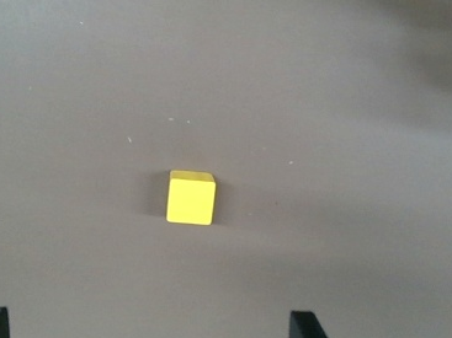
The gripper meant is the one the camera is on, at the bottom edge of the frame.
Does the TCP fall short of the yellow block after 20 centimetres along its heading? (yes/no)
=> Yes
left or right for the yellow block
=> Right
